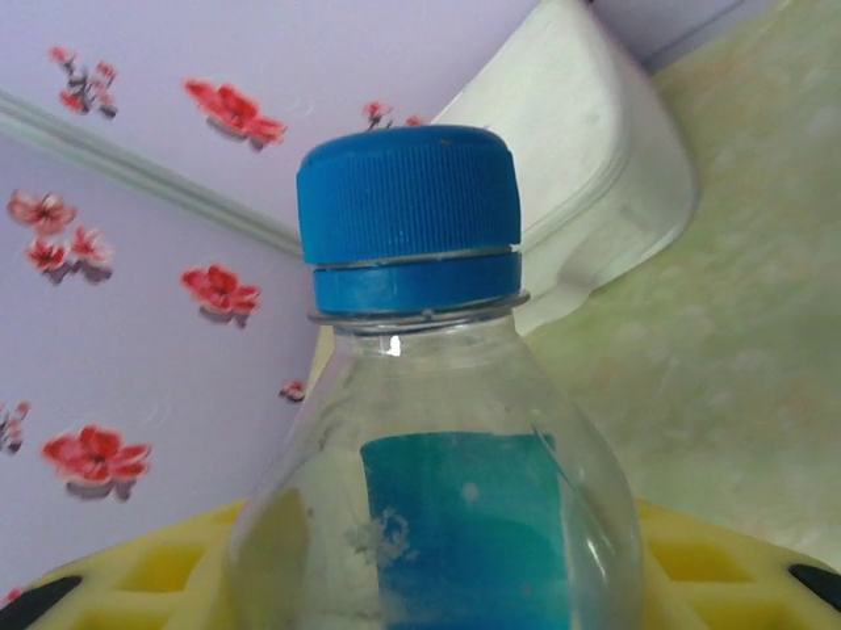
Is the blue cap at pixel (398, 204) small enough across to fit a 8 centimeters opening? yes
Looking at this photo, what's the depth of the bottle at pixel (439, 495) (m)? It's about 0.062 meters away.
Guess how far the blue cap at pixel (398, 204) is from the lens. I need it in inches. Approximately 2.7 inches.
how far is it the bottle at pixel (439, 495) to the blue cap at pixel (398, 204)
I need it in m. Somewhere around 0.038 meters.
